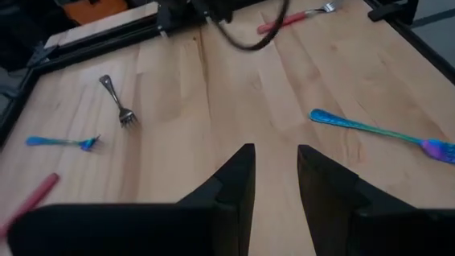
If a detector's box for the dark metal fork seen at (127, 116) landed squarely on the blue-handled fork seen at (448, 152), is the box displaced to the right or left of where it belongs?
right

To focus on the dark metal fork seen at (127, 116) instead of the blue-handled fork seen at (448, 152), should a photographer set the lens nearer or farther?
farther

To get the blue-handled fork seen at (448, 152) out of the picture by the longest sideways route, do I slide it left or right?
left

